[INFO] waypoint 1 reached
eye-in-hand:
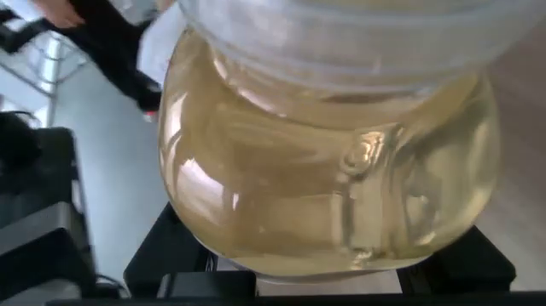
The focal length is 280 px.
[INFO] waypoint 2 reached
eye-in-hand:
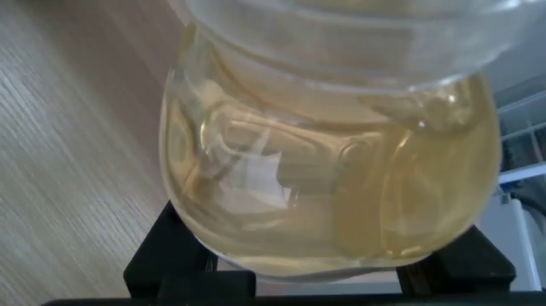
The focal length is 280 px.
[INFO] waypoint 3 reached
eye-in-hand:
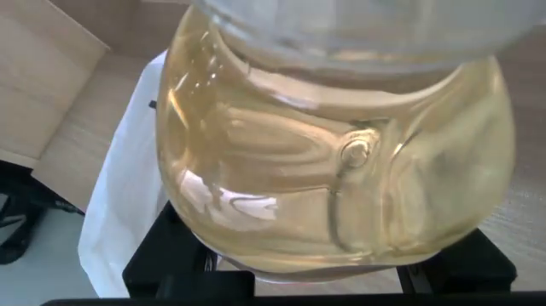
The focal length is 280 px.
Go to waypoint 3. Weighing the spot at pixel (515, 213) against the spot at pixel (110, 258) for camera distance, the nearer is the spot at pixel (515, 213).
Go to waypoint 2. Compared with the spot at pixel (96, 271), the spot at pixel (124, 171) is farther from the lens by 55mm.
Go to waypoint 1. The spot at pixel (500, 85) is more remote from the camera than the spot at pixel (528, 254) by 92mm.
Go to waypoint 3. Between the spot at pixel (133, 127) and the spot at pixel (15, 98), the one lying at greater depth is the spot at pixel (15, 98).
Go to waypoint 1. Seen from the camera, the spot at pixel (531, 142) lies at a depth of 281mm.
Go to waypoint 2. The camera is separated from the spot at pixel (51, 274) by 267mm.
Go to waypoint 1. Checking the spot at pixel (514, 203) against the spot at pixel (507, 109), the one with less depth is the spot at pixel (514, 203).
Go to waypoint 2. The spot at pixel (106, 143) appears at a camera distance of 341mm.
